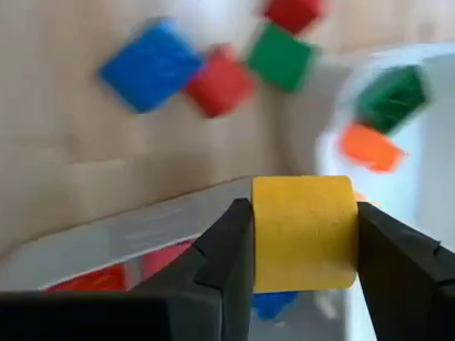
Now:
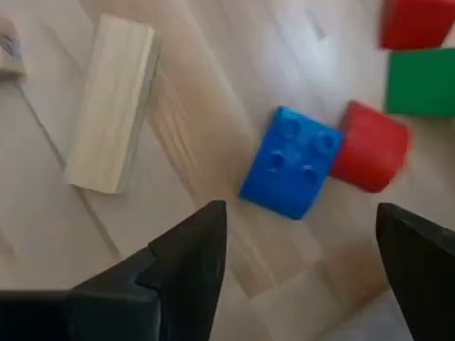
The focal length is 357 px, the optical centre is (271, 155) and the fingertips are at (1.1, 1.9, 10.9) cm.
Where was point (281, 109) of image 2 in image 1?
[164, 19]
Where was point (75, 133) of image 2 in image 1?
out of view
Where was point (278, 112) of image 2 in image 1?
[162, 19]
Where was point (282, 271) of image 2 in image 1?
[108, 151]
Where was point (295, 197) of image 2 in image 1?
[146, 96]
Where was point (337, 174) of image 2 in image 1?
[185, 92]
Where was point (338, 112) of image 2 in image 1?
[209, 46]
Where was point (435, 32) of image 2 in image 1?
[295, 24]
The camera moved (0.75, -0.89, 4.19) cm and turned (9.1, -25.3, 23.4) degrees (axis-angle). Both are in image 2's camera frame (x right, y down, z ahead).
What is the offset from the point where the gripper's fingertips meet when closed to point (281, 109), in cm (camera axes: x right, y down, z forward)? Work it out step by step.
Match in image 1: (164, 19)
Lens distortion: small
With the camera's turn undone = (164, 19) rotated by (-9.1, 25.3, -23.4) degrees = (292, 103)
Parallax in x = 292 - 281 = 11 px
Pixels from centre = 292 - 271 = 21 px
Depth = (focal length * move right - pixels from centre * move ahead) / parallax = (357 * 0.75 - 21 * 4.19) / 11 = (267.75 - 87.99) / 11 = 179.76 / 11 = 16.3 cm
Right of the camera = (x - centre x) * depth / focal length = (281 - 271) * 16.3 / 357 = 0.5 cm
Down from the camera = (y - centre y) * depth / focal length = (109 - 155) * 16.3 / 357 = -2.1 cm
From the fingertips = (right, down, depth) - fingertips = (0.5, -2.1, 16.3) - (1.1, 1.9, 10.9) = (-0.6, -4.0, 5.4) cm
Is that point where the fingertips would close? no
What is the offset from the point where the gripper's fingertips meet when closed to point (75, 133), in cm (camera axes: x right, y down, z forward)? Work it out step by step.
Match in image 1: out of view, so can't triangulate
Depth by eye ≈ 15.7 cm
Right of the camera = (x - centre x) * depth / focal length = (75 - 271) * 15.7 / 357 = -8.6 cm
Down from the camera = (y - centre y) * depth / focal length = (133 - 155) * 15.7 / 357 = -1.0 cm
From the fingertips = (right, down, depth) - fingertips = (-8.6, -1.0, 15.7) - (1.1, 1.9, 10.9) = (-9.7, -2.9, 4.8) cm
Is that point where the fingertips would close? no
